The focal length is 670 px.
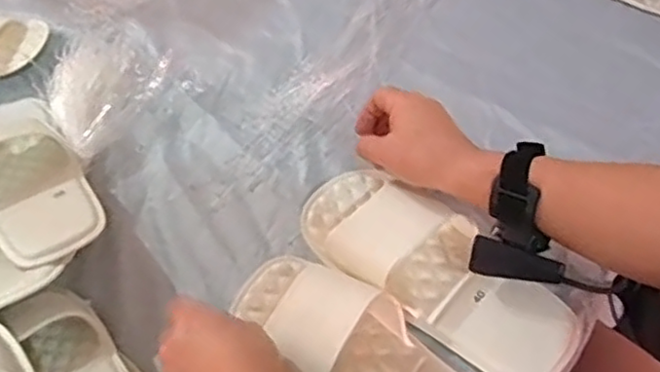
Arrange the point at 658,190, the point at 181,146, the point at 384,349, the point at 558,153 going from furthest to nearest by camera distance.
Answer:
the point at 181,146 > the point at 558,153 > the point at 384,349 > the point at 658,190

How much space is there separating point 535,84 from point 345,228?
0.840ft

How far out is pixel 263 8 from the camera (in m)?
0.800

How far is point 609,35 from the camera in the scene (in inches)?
26.92

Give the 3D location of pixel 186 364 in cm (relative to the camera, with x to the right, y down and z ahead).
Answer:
(-9.2, 11.6, 46.2)

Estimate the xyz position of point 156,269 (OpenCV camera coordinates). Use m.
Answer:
(-0.156, 0.074, 0.636)

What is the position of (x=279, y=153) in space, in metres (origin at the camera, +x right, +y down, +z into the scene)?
(-0.048, -0.034, 0.668)

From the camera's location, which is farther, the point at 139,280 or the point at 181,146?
the point at 181,146

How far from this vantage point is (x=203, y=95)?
73.3 cm

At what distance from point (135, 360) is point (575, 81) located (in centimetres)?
48.7

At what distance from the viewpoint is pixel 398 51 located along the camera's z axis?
0.715 metres

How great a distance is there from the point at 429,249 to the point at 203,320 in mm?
197

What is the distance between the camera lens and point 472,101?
66.5cm

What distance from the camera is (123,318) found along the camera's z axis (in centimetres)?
60.6

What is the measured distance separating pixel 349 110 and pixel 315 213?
5.19 inches

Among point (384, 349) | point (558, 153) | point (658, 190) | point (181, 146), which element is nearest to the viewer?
point (658, 190)

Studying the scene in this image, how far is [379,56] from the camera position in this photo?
71.5 centimetres

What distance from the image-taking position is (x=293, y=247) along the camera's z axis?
1.995ft

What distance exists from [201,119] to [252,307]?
0.772 ft

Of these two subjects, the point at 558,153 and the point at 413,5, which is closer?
the point at 558,153

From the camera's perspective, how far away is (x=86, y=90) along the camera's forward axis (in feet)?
2.337

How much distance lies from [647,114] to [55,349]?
56.3 centimetres

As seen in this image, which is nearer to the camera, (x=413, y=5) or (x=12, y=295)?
(x=12, y=295)
